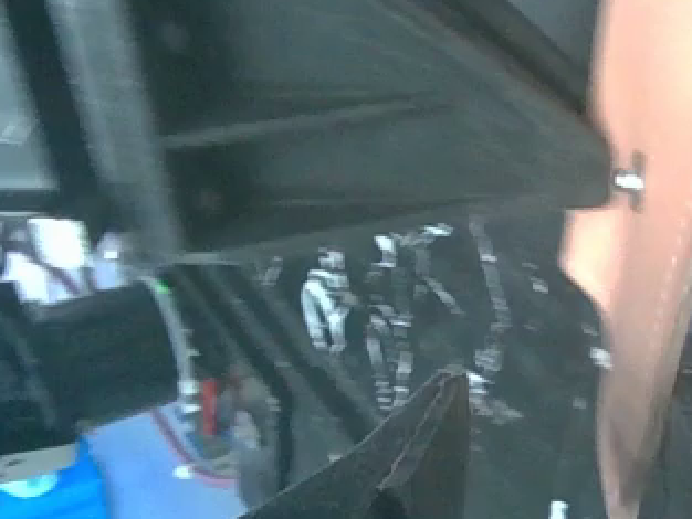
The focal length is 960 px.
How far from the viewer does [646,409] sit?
5.23 inches

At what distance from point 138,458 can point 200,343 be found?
0.882 feet

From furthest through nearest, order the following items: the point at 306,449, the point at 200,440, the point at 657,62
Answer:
the point at 200,440, the point at 306,449, the point at 657,62

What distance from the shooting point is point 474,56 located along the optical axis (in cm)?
16.1

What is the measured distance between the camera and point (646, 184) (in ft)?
0.50

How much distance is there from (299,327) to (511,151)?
222 mm

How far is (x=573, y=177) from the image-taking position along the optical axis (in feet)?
0.56

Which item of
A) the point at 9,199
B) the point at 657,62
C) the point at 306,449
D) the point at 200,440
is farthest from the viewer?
the point at 200,440

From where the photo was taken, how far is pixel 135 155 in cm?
16.4

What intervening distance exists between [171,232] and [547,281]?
9.7 centimetres

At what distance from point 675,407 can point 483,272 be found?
5.27 inches

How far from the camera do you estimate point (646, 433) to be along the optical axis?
5.26 inches

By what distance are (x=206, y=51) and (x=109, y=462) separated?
693 millimetres

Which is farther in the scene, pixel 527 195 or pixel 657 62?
pixel 527 195

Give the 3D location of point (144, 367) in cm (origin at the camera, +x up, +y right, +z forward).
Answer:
(-5.0, -8.8, 47.3)

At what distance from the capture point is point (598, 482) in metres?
0.23

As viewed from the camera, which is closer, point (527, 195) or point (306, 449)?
point (527, 195)

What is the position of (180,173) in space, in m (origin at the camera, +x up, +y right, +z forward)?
(0.014, -0.026, 0.169)

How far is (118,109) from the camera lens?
16.0 centimetres

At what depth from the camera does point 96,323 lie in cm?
46.8

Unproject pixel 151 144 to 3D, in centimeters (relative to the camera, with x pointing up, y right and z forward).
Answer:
(1.8, -2.9, 16.2)

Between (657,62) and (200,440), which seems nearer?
(657,62)

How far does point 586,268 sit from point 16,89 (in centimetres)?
10.2
